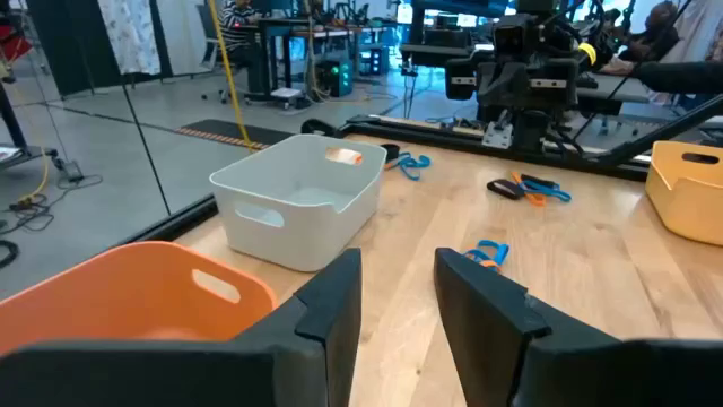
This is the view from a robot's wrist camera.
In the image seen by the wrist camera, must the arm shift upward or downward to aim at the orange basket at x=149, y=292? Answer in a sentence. For the fingers to point right at the orange basket at x=149, y=292, the wrist-cam view says move down.
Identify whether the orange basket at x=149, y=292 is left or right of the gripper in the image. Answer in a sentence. Relative to the end effector, the orange basket at x=149, y=292 falls on the left.
